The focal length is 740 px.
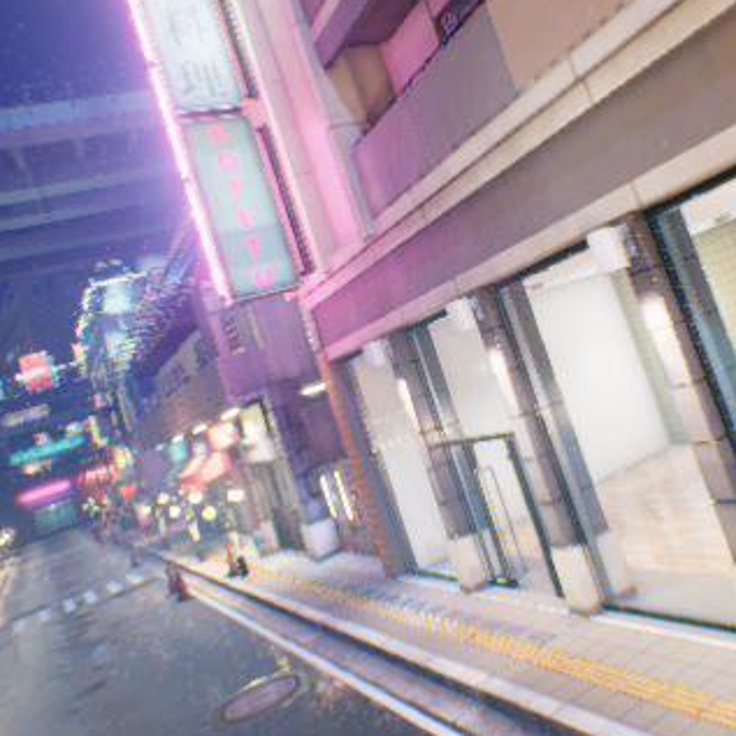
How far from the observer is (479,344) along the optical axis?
626 inches

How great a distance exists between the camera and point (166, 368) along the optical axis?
107ft

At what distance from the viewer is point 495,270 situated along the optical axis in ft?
29.1

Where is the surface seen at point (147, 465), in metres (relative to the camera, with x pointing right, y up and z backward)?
(-12.58, -5.37, -45.84)

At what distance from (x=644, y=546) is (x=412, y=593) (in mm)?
4063

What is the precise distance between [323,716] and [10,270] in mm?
70716

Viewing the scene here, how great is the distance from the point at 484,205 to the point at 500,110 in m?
1.34

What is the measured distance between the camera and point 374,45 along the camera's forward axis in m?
11.7

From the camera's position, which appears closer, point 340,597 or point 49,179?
point 340,597

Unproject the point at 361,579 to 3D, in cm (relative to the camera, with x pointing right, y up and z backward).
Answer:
(-5, -407, -1534)

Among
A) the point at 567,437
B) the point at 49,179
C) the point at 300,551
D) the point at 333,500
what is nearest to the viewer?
the point at 567,437

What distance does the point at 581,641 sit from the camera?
8.61 meters

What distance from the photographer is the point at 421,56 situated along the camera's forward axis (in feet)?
35.6

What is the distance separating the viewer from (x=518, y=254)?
837 cm

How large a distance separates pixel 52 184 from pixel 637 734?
5209cm

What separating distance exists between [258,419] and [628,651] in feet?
44.5

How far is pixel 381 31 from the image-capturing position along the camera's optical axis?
11070mm

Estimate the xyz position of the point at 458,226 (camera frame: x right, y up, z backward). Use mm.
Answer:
(1190, 1846, -9322)

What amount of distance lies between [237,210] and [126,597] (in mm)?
16250

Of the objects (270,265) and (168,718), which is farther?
(270,265)

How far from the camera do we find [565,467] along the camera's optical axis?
30.7 ft

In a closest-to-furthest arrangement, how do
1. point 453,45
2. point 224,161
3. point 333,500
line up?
point 453,45
point 224,161
point 333,500

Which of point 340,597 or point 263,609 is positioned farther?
point 263,609
